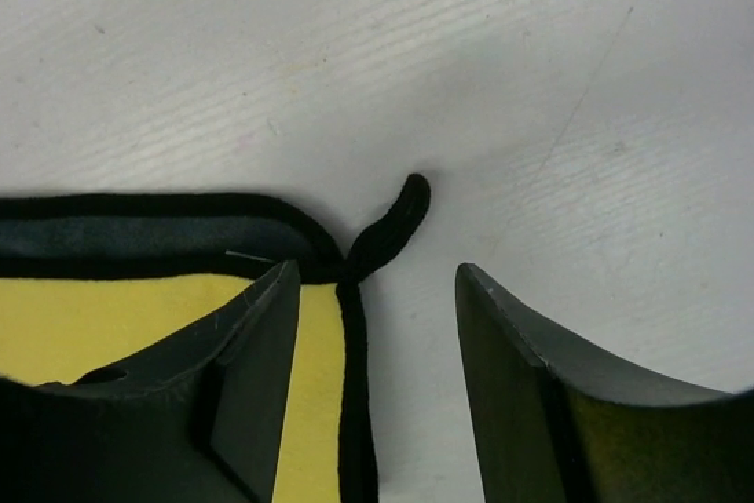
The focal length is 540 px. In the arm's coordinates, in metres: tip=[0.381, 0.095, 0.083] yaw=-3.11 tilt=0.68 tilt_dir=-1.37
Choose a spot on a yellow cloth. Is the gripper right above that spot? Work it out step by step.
Yellow cloth: at (32, 330)
Going straight down, the gripper lands at: (401, 220)
Error right in the image ≈ -0.179 m
Error up in the image ≈ -0.060 m
Image right, in the arm's axes = (cos(yaw), sin(yaw)) = (cos(-3.11), sin(-3.11)) = (-1.000, -0.032)
Image up, in the arm's axes = (-sin(yaw), cos(yaw)) = (0.032, -1.000)
Move = error right × image right + error up × image up = -0.179 × (-1.000, -0.032) + (-0.060) × (0.032, -1.000) = (0.177, 0.066) m
Goal = tip + move = (0.381, 0.095) + (0.177, 0.066) = (0.558, 0.161) m
Length of the move = √(0.177² + 0.066²) = 0.189 m
Lined up (within 0.02 m)? 0.189 ≥ 0.02, so no
